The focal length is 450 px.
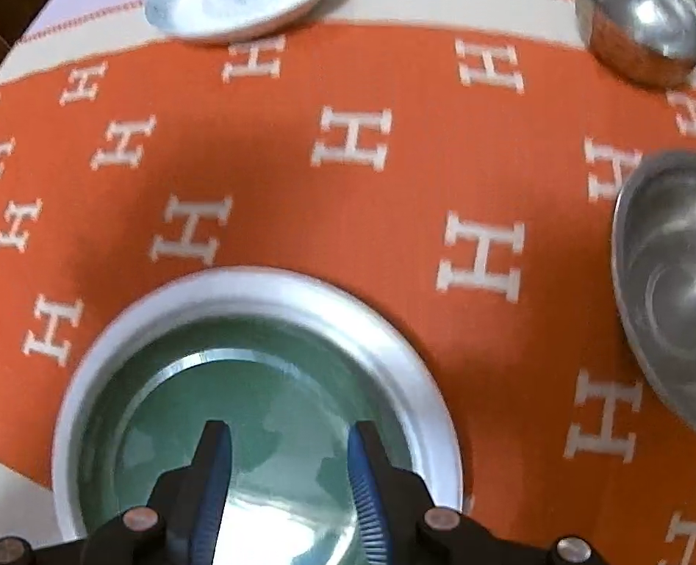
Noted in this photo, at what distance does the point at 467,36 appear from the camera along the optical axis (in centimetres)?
29.3

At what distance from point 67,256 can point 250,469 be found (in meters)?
0.199

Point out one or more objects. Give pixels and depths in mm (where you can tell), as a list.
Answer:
- green plate [273,384]: 224 mm
- smaller steel bowl [644,20]

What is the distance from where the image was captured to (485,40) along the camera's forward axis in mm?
290

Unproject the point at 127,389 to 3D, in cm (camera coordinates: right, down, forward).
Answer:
(-12.3, 6.0, 22.6)

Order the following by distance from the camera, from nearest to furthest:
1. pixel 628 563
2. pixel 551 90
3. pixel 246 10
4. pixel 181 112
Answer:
pixel 628 563 < pixel 551 90 < pixel 181 112 < pixel 246 10

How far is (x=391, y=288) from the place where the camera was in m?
0.238

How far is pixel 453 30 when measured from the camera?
0.296 metres

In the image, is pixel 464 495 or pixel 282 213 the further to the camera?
pixel 282 213

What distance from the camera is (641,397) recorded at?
202mm

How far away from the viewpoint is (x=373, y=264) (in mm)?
243

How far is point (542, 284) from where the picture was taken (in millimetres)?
229

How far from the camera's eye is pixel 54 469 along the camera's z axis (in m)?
0.207

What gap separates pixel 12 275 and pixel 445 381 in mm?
316

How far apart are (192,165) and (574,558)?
291 millimetres

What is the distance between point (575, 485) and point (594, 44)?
28.6 cm

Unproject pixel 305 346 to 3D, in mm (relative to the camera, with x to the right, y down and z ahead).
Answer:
(-21, 31, 219)

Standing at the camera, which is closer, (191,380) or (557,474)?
(557,474)
